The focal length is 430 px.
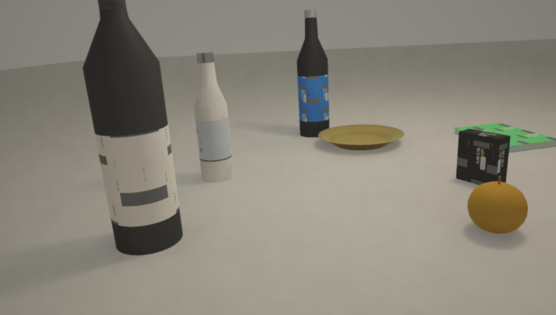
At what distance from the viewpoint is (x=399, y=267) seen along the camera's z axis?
18.75 inches

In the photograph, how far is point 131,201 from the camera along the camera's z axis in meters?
0.517

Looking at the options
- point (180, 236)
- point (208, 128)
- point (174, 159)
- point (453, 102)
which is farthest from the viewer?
point (453, 102)

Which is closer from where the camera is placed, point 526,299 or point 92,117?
point 526,299

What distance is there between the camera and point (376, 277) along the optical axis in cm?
45.9

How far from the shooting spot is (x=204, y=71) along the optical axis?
74.0 centimetres

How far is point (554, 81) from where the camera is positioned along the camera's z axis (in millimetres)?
1702

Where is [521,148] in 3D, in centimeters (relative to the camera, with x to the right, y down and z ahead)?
(48.9, -1.8, 85.5)

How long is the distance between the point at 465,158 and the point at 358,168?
0.192 metres

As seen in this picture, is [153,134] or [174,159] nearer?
[153,134]

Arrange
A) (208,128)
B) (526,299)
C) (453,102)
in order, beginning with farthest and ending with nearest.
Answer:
(453,102) → (208,128) → (526,299)

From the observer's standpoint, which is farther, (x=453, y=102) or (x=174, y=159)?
(x=453, y=102)

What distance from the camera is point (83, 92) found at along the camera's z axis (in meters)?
2.302

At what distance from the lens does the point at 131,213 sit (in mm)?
521

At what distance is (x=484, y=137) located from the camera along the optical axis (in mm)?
670

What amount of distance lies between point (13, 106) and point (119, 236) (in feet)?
5.677

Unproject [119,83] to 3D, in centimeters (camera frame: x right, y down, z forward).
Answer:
(-17.8, -8.3, 47.7)

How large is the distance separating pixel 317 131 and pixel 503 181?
1.539 feet

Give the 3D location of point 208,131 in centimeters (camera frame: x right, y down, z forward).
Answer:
(-12.4, -4.6, 75.5)

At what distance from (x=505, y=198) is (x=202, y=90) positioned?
19.56 inches

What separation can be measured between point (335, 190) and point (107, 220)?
36.2 cm

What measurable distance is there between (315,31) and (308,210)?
0.533m

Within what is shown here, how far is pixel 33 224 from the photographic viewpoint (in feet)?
2.128
